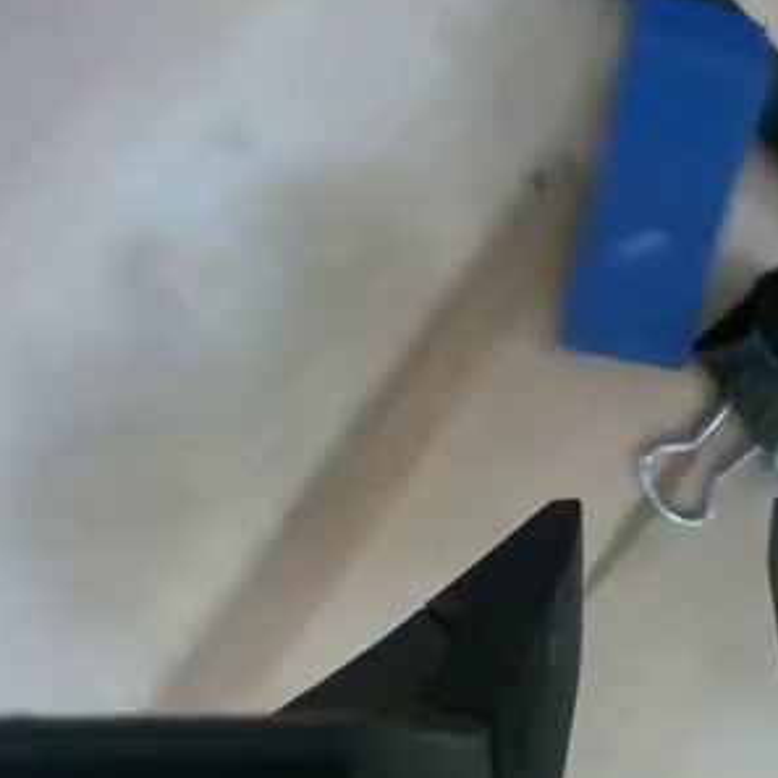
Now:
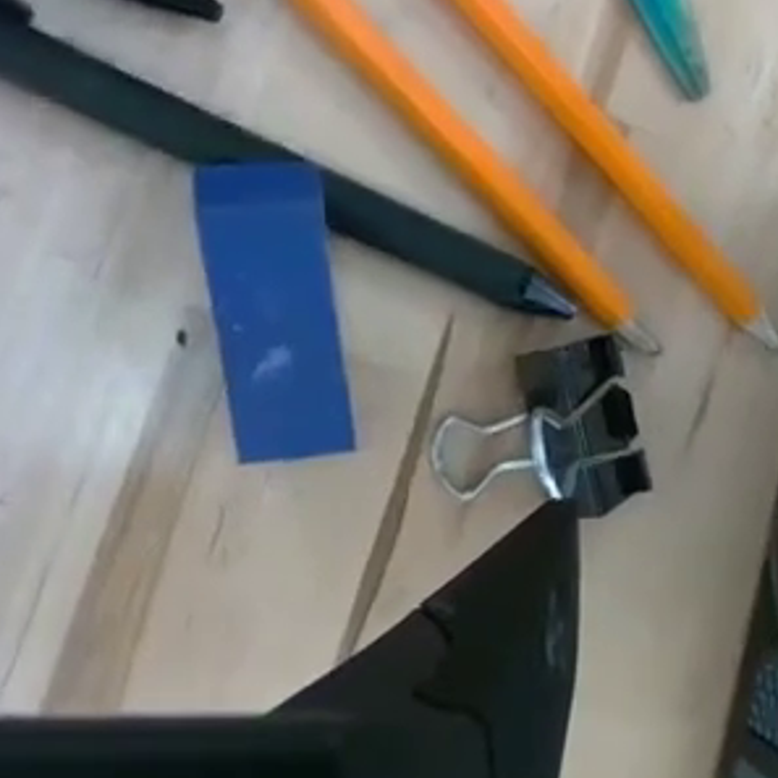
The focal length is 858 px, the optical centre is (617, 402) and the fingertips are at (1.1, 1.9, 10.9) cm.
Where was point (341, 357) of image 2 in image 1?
[708, 266]
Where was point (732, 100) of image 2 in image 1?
out of view
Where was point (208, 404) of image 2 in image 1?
[539, 266]
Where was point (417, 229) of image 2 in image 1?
out of view
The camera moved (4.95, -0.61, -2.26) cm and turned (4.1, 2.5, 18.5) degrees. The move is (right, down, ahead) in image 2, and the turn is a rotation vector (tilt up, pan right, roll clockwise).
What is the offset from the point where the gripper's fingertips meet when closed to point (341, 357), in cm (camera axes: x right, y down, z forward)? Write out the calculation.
In image 1: (708, 266)
Lens distortion: small
Corrected for the turn = (708, 266) rotated by (-4.1, -2.5, -18.5) degrees = (633, 312)
Disparity in x = 633 - 341 = 292 px
Pixels from centre = 633 - 617 = 16 px
Depth = (focal length * move right - pixels from centre * move ahead) / disparity = (858 * 4.95 - 16 * (-2.26)) / 292 = (4247.1 - (-36.16)) / 292 = 4283.26 / 292 = 14.7 cm
Right of the camera = (x - centre x) * depth / focal length = (341 - 617) * 14.7 / 858 = -4.7 cm
Down from the camera = (y - centre y) * depth / focal length = (357 - 402) * 14.7 / 858 = -0.8 cm
Offset = (right, down, depth) - fingertips = (-4.7, -0.8, 14.7) - (1.1, 1.9, 10.9) = (-5.8, -2.7, 3.8) cm
Between the fingers? no
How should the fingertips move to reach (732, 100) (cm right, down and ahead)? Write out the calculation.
In image 1: out of view, so can't triangulate
Depth: about 18.3 cm
Right of the camera = (x - centre x) * depth / focal length = (732 - 617) * 18.3 / 858 = 2.5 cm
Down from the camera = (y - centre y) * depth / focal length = (100 - 402) * 18.3 / 858 = -6.4 cm
Offset = (right, down, depth) - fingertips = (2.5, -6.4, 18.3) - (1.1, 1.9, 10.9) = (1.4, -8.3, 7.4) cm
Between the fingers? no
